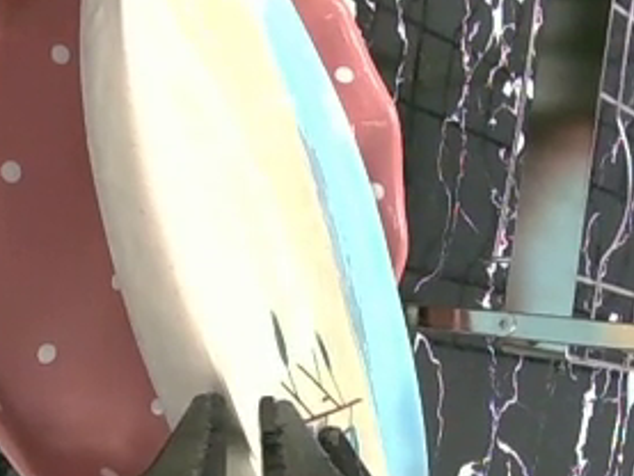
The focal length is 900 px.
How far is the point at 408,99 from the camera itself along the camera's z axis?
0.392 m

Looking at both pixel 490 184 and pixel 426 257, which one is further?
pixel 490 184

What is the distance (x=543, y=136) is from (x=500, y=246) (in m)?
0.091

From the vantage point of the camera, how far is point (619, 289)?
0.517m

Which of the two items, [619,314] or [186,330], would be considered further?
[619,314]

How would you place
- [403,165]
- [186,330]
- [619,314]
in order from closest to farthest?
[186,330] < [403,165] < [619,314]

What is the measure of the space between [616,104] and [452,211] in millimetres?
154

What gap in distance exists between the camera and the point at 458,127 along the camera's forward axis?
1.366ft

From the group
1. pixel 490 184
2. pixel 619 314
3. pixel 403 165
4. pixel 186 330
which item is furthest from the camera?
pixel 619 314

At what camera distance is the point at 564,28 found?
0.363 m

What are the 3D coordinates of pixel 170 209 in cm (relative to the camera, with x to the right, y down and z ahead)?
(-2.5, -0.5, 15.4)

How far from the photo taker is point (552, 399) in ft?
1.560

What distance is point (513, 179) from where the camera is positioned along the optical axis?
0.445m

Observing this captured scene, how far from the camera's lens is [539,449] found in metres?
0.469

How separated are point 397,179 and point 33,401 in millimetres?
165

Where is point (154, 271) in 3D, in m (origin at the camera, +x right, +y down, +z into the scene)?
(-0.027, 0.006, 0.149)

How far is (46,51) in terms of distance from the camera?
266 millimetres

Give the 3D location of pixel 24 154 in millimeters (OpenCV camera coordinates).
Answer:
(-87, -25, 262)

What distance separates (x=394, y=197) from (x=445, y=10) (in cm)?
10.5

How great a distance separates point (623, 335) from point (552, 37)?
0.130m

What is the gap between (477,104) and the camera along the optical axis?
425 millimetres

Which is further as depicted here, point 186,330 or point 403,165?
point 403,165

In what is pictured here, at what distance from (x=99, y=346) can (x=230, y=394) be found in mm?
141
